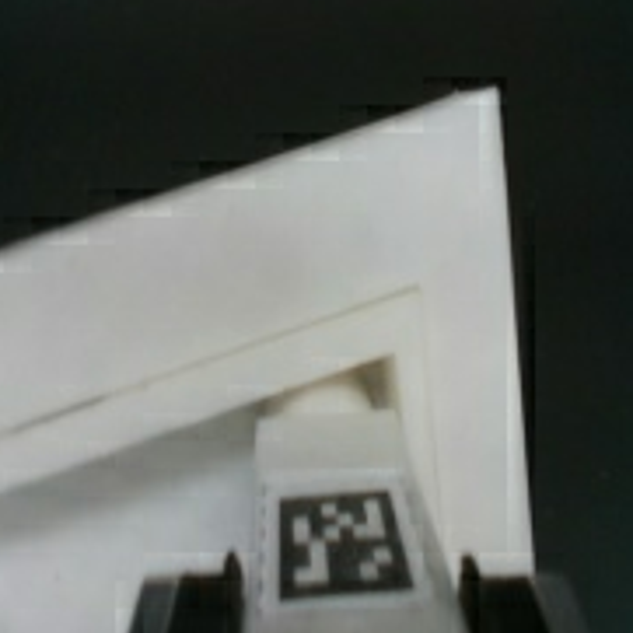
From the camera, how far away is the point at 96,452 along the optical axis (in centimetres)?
11.8

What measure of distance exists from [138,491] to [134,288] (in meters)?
0.046

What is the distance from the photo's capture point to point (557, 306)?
15.1 centimetres

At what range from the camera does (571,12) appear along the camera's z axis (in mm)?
142

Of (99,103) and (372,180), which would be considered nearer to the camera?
(372,180)

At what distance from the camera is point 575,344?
0.499ft

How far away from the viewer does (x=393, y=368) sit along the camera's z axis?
0.120m

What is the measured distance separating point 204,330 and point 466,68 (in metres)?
0.077

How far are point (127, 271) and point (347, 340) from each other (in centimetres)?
4.7

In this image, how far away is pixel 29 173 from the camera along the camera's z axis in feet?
0.457

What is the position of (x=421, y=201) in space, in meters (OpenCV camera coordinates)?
(0.022, -0.014, 0.117)

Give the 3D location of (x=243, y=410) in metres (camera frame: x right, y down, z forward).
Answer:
(-0.020, 0.014, 0.148)

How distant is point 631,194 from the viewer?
0.148 metres

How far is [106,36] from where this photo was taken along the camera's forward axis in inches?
5.38

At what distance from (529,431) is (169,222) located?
103 millimetres

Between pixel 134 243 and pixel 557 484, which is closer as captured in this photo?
pixel 134 243

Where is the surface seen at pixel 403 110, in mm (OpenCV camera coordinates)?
(23, -30, 143)

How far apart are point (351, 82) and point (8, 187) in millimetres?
87

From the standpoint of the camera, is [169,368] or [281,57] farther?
[281,57]

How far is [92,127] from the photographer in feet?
0.456
